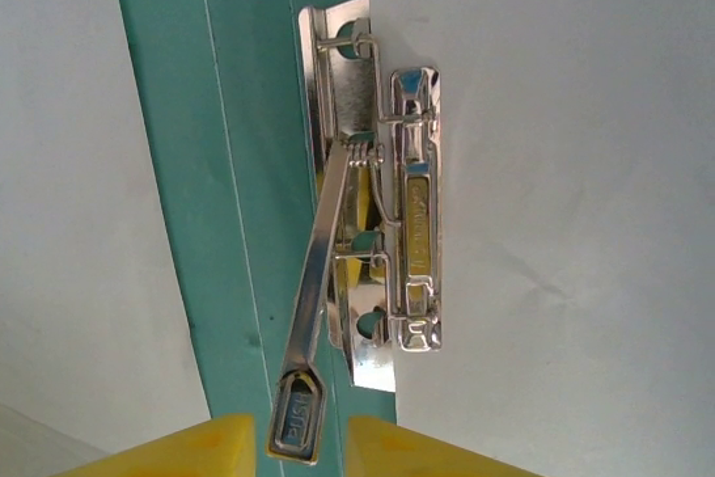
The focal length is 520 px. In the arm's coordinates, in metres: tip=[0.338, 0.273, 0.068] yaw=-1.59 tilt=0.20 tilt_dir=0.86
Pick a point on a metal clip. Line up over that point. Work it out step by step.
Metal clip: pixel (372, 261)
Where the gripper would land: (300, 439)
Offset right in the image ≈ 0.011 m
Offset up in the image ≈ 0.018 m
Image right, in the arm's axes = (cos(yaw), sin(yaw)) = (cos(-1.59), sin(-1.59)) = (-0.019, -1.000)
Image up, in the arm's axes = (-sin(yaw), cos(yaw)) = (1.000, -0.019)
Move = offset right * image right + offset up * image up = 0.011 * (-0.019, -1.000) + 0.018 * (1.000, -0.019) = (0.018, -0.011) m
Target = tip + move = (0.338, 0.273) + (0.018, -0.011) = (0.356, 0.262) m
Distance to move = sqrt(0.018^2 + (-0.011)^2) = 0.021 m
Already lined up (within 0.02 m)? 0.021 >= 0.02, so no
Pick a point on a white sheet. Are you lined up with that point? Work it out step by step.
White sheet: pixel (571, 49)
Where the gripper would land: (300, 439)
Offset right in the image ≈ 0.050 m
Offset up in the image ≈ 0.068 m
Image right, in the arm's axes = (cos(yaw), sin(yaw)) = (cos(-1.59), sin(-1.59)) = (-0.019, -1.000)
Image up, in the arm's axes = (-sin(yaw), cos(yaw)) = (1.000, -0.019)
Move = offset right * image right + offset up * image up = 0.050 * (-0.019, -1.000) + 0.068 * (1.000, -0.019) = (0.067, -0.051) m
Target = tip + move = (0.338, 0.273) + (0.067, -0.051) = (0.405, 0.222) m
Distance to move = sqrt(0.067^2 + (-0.051)^2) = 0.084 m
Lined up (within 0.02 m)? 0.084 >= 0.02, so no
